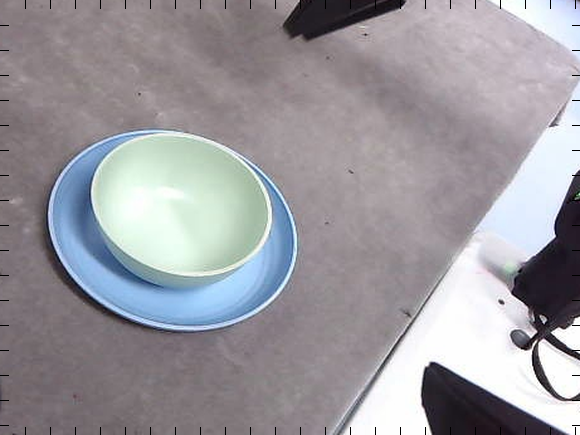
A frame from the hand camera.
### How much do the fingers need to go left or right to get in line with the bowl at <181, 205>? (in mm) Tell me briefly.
Probably 28 millimetres left.

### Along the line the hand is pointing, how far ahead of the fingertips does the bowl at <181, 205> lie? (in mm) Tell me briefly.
367 millimetres more.

